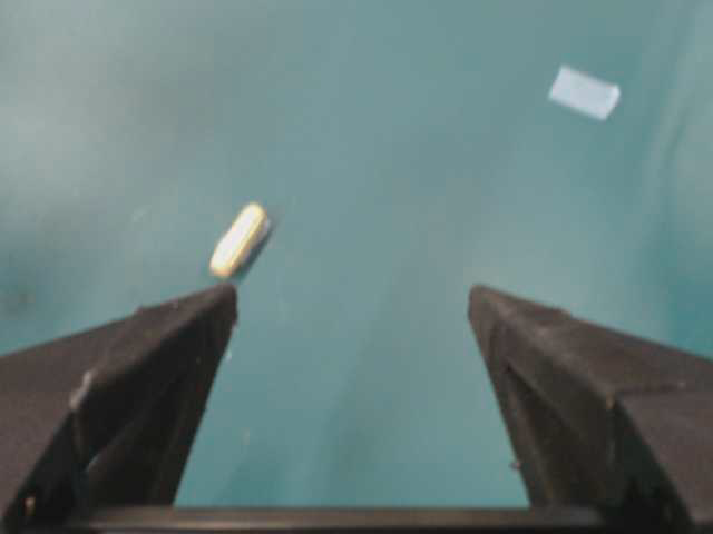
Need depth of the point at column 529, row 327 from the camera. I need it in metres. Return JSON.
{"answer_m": 0.117}

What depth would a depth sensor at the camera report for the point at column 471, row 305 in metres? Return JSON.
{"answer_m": 0.153}

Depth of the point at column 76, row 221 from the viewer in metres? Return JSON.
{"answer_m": 0.227}

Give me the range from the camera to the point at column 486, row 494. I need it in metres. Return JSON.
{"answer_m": 0.222}

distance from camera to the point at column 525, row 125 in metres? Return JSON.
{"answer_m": 0.278}

